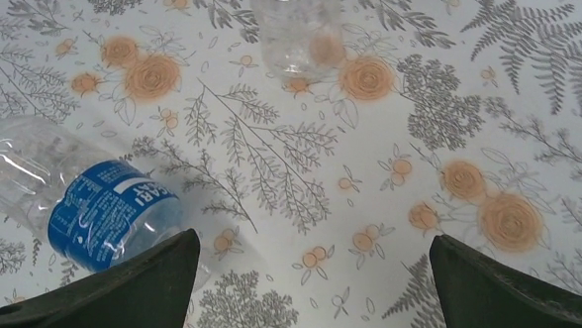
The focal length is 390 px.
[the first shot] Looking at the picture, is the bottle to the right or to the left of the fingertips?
left

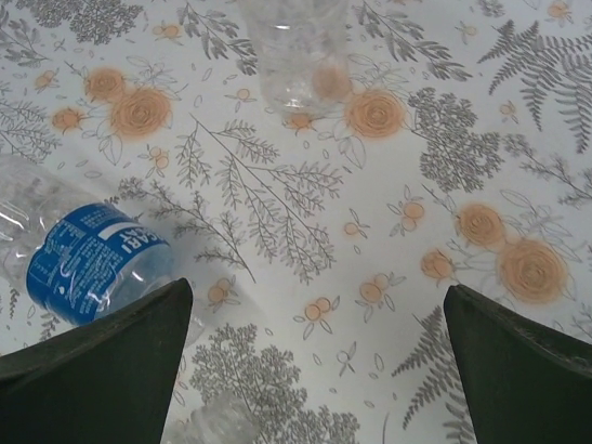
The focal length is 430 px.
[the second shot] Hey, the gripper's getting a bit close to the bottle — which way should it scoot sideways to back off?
right

